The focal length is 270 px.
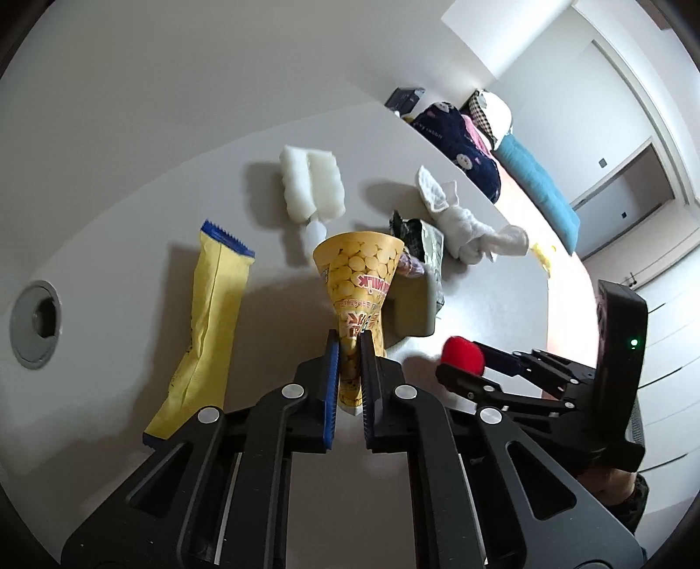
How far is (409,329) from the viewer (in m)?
0.207

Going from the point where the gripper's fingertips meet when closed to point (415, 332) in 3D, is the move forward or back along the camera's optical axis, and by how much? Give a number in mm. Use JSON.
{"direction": "forward", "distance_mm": 74}

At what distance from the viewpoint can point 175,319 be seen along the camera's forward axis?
14.8 cm

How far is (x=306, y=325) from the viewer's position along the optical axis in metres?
0.190

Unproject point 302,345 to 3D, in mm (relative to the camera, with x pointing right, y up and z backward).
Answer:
(-34, -46, -182)

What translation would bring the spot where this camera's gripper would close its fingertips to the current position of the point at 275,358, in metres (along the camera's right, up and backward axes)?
(-0.050, -0.018, -0.039)

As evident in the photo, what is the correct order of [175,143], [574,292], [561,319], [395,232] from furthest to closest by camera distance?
[574,292]
[561,319]
[395,232]
[175,143]

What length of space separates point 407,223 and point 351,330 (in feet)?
0.547

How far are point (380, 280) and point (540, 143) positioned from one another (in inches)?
121.93

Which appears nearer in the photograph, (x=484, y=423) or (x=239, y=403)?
(x=484, y=423)

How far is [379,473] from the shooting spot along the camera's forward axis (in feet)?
0.525

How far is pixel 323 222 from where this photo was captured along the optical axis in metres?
0.237

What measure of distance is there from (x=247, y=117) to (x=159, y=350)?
0.738 ft

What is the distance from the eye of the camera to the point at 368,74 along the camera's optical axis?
0.320 m

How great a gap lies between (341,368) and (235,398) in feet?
0.277

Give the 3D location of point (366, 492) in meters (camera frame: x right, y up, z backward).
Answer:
(0.011, -0.153, -0.150)

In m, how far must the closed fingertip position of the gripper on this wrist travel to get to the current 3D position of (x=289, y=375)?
0.063

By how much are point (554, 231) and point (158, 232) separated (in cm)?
231.8

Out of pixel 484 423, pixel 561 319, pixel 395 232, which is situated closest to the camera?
pixel 484 423

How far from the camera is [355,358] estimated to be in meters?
0.111

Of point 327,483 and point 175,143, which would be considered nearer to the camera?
point 327,483

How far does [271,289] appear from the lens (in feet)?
0.623

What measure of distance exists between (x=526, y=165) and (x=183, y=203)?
2.108 meters

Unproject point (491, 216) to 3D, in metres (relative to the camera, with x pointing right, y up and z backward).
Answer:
(0.249, 0.112, -0.427)

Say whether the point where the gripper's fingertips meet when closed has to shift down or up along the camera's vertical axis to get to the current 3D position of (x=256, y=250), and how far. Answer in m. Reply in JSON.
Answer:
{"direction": "up", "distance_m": 0.057}

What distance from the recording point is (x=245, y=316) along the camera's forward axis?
17.2 centimetres

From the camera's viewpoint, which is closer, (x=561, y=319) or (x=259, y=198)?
(x=259, y=198)
